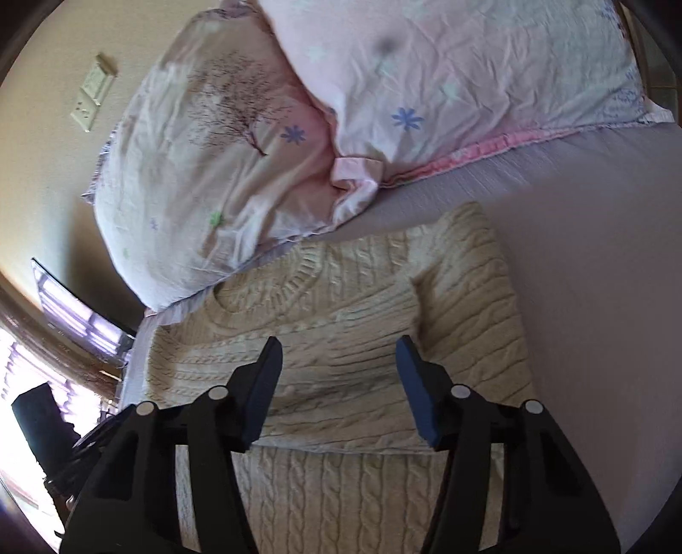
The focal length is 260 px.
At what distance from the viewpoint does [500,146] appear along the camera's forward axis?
0.655ft

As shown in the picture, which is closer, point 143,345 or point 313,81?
point 313,81

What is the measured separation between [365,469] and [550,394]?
0.110m

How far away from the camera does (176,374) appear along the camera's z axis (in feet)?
0.919

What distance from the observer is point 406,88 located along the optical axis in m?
0.170

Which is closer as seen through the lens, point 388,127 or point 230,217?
point 388,127

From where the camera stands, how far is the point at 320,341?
0.602 ft

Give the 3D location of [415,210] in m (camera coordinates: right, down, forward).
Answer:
(0.069, -0.063, 0.228)

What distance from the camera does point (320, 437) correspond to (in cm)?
13.9

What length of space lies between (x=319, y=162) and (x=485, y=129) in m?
0.178

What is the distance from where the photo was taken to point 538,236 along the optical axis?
0.144 metres

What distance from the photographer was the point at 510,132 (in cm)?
18.4

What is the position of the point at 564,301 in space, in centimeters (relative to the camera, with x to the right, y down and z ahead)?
(13.3, 1.4, 11.2)

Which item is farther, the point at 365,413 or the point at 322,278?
the point at 322,278

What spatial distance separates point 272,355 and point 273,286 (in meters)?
0.172

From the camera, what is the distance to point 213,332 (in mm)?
295

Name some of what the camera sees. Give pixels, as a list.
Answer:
- lilac bedsheet [597, 256]
- switch plate [92, 94]

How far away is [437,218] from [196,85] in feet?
0.966
